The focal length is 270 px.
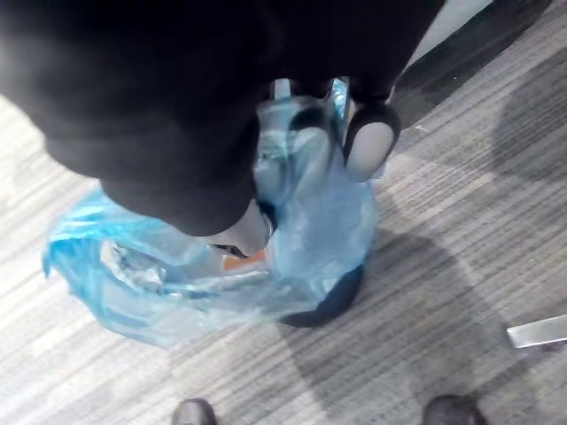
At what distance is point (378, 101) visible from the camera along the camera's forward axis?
0.286 ft

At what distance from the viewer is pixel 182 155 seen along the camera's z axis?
0.051 metres

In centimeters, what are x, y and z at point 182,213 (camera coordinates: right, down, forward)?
(-2.5, -0.2, 7.1)

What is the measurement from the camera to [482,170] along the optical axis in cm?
41.8

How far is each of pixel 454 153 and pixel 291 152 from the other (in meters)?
0.454

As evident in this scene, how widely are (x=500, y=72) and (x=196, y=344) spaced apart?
0.738m

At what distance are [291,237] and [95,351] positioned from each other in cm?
56.1

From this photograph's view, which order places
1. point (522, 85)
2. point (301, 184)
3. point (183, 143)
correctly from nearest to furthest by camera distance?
1. point (183, 143)
2. point (301, 184)
3. point (522, 85)

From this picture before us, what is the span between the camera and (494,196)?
0.392 m

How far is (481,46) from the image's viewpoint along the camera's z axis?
0.473 m

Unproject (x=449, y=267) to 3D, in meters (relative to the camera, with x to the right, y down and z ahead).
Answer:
(0.238, 0.064, 0.368)

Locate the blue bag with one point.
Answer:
(176, 284)

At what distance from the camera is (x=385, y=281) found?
0.387 meters

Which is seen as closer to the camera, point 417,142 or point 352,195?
point 352,195

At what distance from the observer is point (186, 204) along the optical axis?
65 millimetres

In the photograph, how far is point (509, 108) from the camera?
45.3 cm

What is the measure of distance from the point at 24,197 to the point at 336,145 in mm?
1285

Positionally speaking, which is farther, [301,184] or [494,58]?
[494,58]
